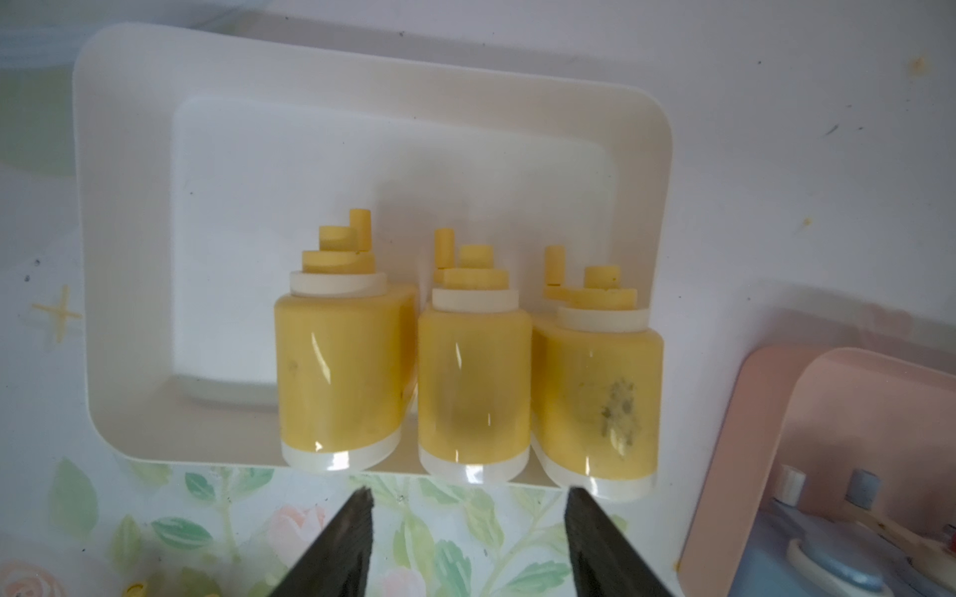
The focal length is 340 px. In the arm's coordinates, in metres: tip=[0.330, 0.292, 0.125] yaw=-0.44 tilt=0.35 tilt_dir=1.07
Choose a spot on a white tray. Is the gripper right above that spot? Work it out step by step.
White tray: at (237, 138)
Going straight down, the gripper lands at: (469, 448)
Offset right in the picture ≈ -0.129 m
Offset up in the picture ≈ 0.127 m
Picture right, in the arm's axes = (cos(yaw), sin(yaw)) = (cos(-0.44), sin(-0.44)) = (0.905, -0.426)
Picture up, in the arm's axes = (-sin(yaw), cos(yaw)) = (0.426, 0.905)
Move = offset right × picture right + offset up × picture up = -0.129 × (0.905, -0.426) + 0.127 × (0.426, 0.905) = (-0.063, 0.170) m
New position = tip + move = (0.330, 0.292) + (-0.063, 0.170) = (0.267, 0.462) m
Length of the move = √((-0.063)² + 0.170²) = 0.181 m
Lined up (within 0.02 m)? 0.181 ≥ 0.02, so no
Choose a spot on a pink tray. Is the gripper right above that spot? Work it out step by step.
Pink tray: at (828, 411)
Going straight down, the gripper lands at: (469, 448)
Offset right in the picture ≈ 0.236 m
Offset up in the picture ≈ -0.022 m (as if seen from straight overhead; perspective puts the point's pixel above the landing spot)
Picture right, in the arm's axes = (cos(yaw), sin(yaw)) = (cos(-0.44), sin(-0.44)) = (0.905, -0.426)
Picture up, in the arm's axes = (-sin(yaw), cos(yaw)) = (0.426, 0.905)
Move = offset right × picture right + offset up × picture up = 0.236 × (0.905, -0.426) + (-0.022) × (0.426, 0.905) = (0.204, -0.120) m
New position = tip + move = (0.330, 0.292) + (0.204, -0.120) = (0.534, 0.172) m
Length of the move = √(0.204² + (-0.120)²) = 0.237 m
Lined up (within 0.02 m)? 0.237 ≥ 0.02, so no
